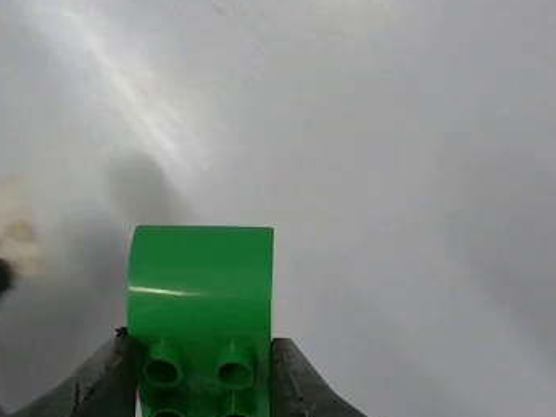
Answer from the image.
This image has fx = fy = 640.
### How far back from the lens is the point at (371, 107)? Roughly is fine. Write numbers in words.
thirty-four centimetres

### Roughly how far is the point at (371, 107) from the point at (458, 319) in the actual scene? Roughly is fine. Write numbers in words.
twelve centimetres

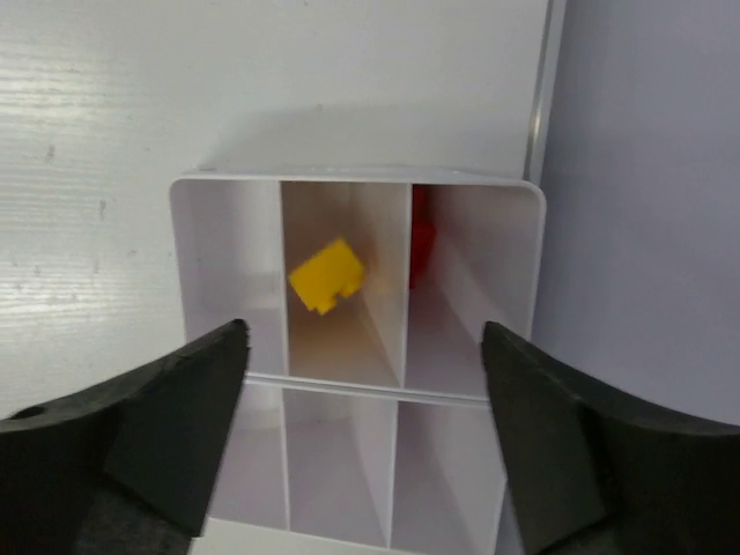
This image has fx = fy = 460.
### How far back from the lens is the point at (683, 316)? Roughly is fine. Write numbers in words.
twenty-five centimetres

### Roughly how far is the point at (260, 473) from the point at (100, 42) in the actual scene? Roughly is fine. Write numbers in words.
twenty-six centimetres

